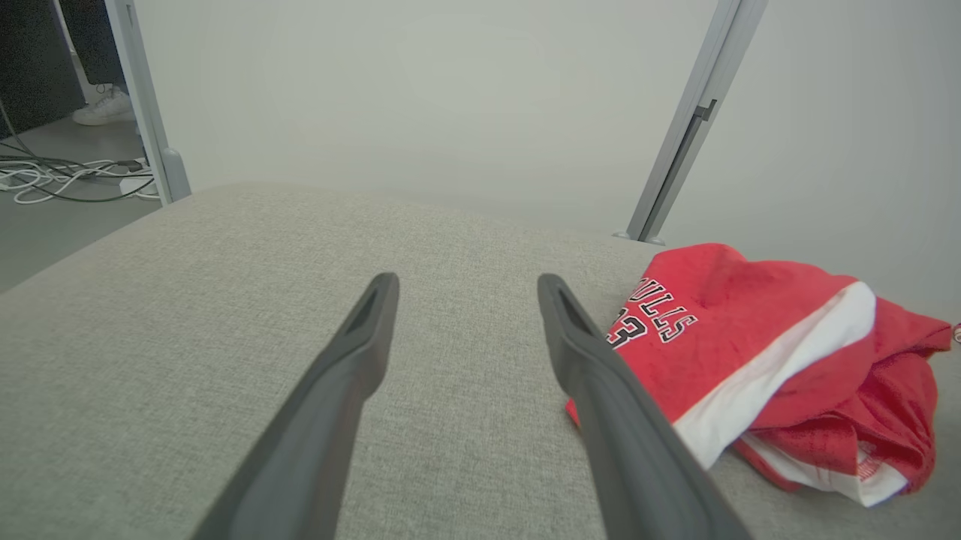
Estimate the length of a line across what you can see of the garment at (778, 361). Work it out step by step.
Real span ≈ 12.2 cm
Edge pixels: (755, 466), (801, 264)
Apparent span = sqrt((801 - 755)^2 + (466 - 264)^2) = 207 px
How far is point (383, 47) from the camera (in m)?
0.61
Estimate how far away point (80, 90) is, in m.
1.42
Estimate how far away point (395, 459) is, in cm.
18.1
